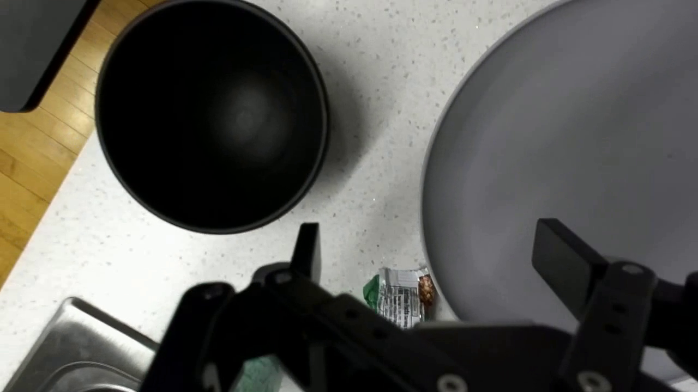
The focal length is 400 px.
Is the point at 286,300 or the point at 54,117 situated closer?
the point at 286,300

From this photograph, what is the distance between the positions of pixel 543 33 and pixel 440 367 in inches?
9.38

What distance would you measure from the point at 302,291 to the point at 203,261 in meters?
0.202

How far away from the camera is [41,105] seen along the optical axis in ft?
3.750

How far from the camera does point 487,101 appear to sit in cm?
25.5

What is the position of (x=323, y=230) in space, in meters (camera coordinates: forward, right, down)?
(0.278, -0.021, 0.027)

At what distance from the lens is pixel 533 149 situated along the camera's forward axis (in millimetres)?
263

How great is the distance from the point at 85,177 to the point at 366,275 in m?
0.207

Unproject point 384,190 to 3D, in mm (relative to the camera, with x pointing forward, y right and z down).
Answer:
(272, 22, -1)

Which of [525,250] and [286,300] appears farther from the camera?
[525,250]

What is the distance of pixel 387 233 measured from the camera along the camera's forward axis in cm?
27.8

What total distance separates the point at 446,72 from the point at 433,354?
217 mm

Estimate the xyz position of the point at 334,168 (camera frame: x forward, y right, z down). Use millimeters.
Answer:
(271, -12, -16)

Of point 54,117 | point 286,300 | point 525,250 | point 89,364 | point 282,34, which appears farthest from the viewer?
point 54,117

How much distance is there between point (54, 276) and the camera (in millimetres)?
289

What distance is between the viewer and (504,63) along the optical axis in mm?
249

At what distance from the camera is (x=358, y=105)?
263 millimetres

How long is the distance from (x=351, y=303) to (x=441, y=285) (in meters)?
0.185

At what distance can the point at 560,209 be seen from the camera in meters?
0.269

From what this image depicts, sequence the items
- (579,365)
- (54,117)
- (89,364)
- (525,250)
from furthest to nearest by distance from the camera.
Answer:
(54,117) → (89,364) → (525,250) → (579,365)

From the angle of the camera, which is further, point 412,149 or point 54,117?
point 54,117

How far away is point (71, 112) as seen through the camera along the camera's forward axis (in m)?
1.146

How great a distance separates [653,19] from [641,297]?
9.11 inches
